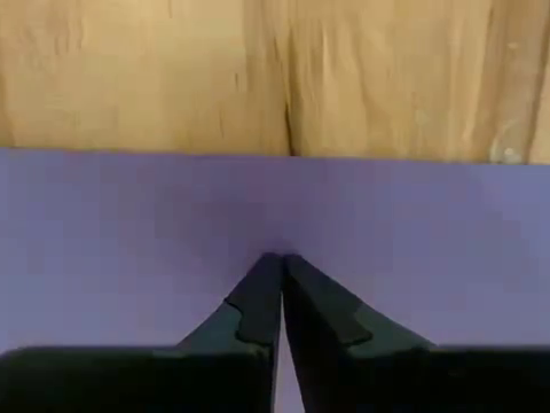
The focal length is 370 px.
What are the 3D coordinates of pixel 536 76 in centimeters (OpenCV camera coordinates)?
(6.8, -3.4, 10.1)

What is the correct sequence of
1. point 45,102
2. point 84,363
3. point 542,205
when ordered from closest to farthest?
point 84,363 → point 45,102 → point 542,205

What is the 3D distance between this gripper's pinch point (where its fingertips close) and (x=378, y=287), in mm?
28

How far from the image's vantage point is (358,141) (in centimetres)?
10.1

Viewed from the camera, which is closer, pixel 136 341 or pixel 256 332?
pixel 256 332

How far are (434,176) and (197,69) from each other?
0.069m

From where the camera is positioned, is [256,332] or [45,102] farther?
[45,102]

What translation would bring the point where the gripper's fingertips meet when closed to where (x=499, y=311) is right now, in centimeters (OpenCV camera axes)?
(6.7, 1.2, 0.9)

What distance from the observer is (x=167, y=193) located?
0.098 metres

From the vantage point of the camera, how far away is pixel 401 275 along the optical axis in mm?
112

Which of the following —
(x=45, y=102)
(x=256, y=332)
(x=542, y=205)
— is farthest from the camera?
(x=542, y=205)

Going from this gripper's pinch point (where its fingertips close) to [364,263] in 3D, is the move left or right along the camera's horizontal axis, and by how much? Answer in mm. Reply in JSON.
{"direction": "right", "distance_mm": 23}

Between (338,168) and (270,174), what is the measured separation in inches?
0.72

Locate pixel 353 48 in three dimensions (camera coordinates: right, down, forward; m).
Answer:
(0.019, -0.039, 0.094)

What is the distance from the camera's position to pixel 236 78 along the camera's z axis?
0.304 feet

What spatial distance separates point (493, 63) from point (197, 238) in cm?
9.0

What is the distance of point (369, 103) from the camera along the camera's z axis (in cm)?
9.8

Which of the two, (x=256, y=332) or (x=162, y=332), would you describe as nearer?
(x=256, y=332)

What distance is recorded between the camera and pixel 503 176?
106 millimetres

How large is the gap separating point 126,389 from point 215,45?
0.079m

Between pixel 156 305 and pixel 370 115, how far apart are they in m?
0.080

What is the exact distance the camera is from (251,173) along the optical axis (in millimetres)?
99

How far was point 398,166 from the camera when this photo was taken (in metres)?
0.103

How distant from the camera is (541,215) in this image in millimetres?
111

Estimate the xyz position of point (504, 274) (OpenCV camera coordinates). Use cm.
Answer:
(6.9, 2.1, 11.6)

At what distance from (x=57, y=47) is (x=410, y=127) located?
9.1 cm
